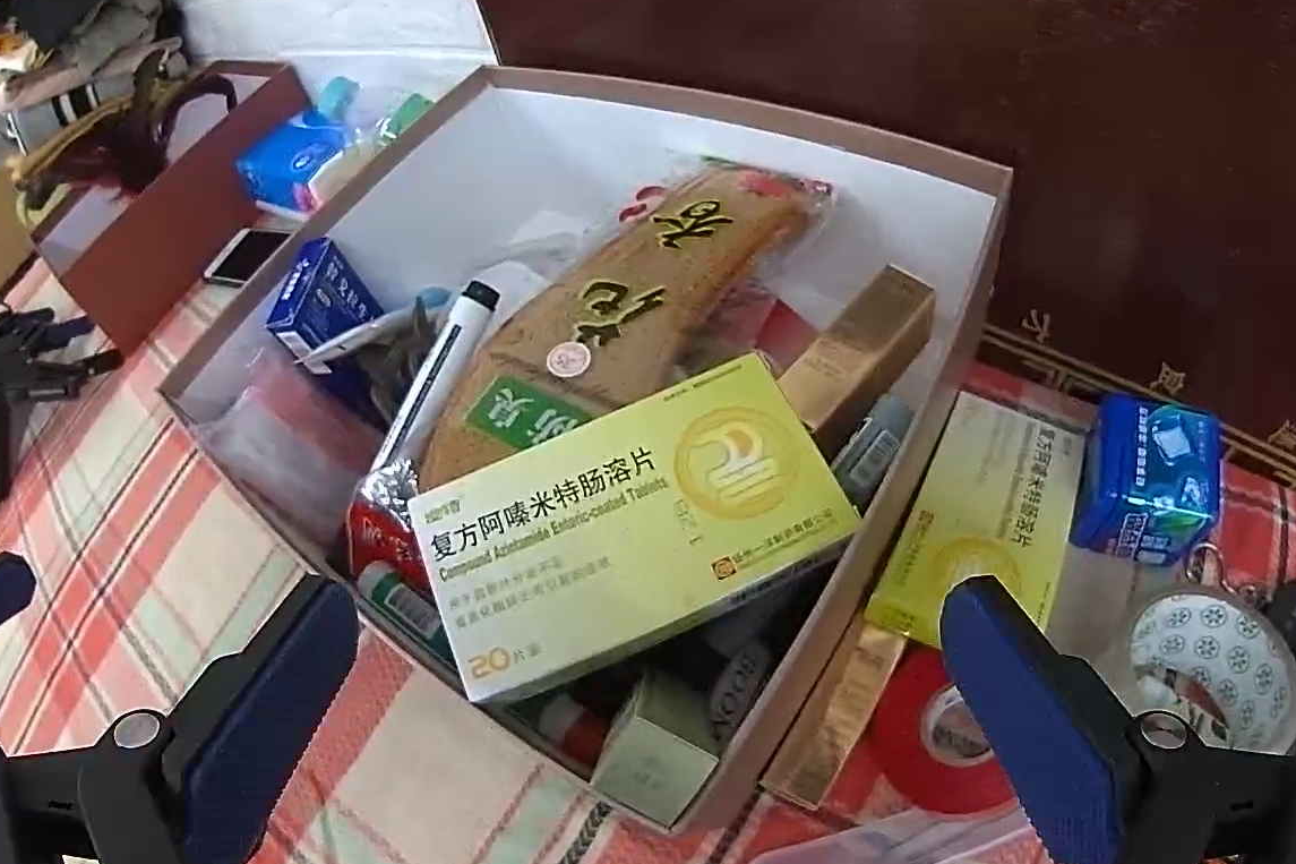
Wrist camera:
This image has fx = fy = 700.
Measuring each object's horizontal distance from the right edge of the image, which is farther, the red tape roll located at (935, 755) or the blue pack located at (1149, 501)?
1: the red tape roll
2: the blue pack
1
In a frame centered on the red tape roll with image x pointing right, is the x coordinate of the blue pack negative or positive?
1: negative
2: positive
2
